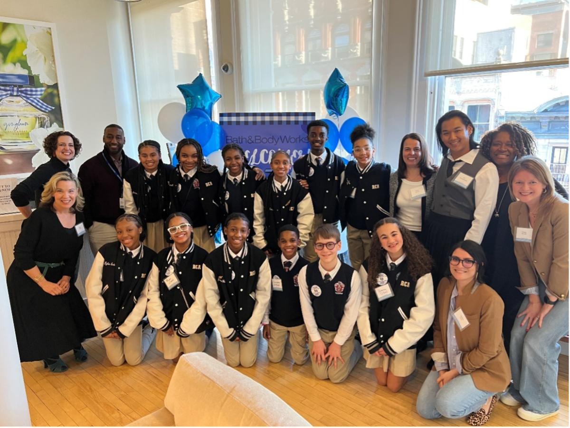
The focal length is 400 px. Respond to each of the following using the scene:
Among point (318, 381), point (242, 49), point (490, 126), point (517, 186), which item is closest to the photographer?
point (517, 186)

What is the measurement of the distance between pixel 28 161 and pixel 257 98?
2.31m

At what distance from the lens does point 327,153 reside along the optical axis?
123 inches

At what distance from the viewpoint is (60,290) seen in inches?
108

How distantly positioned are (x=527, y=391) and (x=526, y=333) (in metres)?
0.31

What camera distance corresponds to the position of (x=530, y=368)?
2.20 metres

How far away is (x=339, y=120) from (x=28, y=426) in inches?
118

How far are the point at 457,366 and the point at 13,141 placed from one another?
405 centimetres

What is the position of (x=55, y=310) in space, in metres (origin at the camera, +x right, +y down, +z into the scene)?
(-1.56, 0.66, 2.75)

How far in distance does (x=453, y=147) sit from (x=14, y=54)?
383 cm

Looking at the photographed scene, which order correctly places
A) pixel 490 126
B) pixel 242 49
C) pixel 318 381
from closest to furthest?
pixel 318 381
pixel 490 126
pixel 242 49

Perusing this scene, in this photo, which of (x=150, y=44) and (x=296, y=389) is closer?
(x=296, y=389)

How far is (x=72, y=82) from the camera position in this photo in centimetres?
406

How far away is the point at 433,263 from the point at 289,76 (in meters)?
2.48

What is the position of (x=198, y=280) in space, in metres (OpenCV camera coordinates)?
(-0.60, 0.46, 2.80)

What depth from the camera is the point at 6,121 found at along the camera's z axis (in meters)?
3.67

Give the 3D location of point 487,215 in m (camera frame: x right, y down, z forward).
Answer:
(1.19, 0.01, 2.38)

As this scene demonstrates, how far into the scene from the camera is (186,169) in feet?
10.3

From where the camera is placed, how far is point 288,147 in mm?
3678

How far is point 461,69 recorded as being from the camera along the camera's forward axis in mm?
2959

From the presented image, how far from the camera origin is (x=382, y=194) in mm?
2855

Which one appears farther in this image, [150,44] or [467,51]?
[150,44]

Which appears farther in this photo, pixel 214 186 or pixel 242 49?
pixel 242 49
